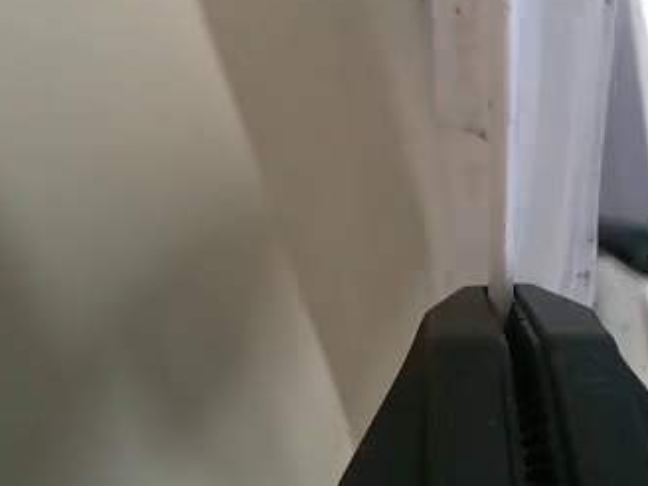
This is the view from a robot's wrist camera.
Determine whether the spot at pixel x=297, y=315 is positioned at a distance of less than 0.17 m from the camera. Yes.
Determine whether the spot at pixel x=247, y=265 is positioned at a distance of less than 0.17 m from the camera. Yes.
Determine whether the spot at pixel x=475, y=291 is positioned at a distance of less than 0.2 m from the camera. Yes.
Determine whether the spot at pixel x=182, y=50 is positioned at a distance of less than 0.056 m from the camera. No.
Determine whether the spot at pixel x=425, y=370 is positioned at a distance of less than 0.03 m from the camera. No.
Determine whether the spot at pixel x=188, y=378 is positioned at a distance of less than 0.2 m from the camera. Yes.
